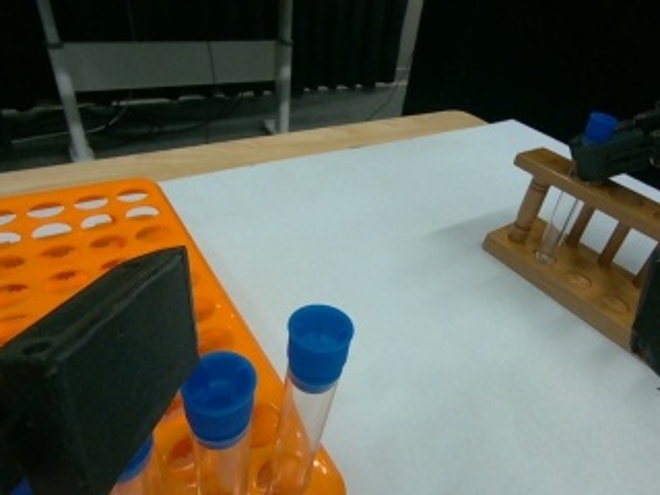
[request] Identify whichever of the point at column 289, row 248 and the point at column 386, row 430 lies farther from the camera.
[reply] The point at column 289, row 248.
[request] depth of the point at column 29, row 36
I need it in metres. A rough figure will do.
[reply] 1.78 metres.
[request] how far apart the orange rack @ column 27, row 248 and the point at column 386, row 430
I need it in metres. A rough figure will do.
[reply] 0.20 metres.
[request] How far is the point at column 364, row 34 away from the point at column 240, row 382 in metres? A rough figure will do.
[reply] 2.59 metres.
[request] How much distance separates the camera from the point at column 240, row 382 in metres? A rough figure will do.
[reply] 0.10 metres.
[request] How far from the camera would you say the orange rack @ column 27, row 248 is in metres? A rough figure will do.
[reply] 0.24 metres.
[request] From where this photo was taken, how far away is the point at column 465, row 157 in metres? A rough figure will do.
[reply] 0.50 metres.
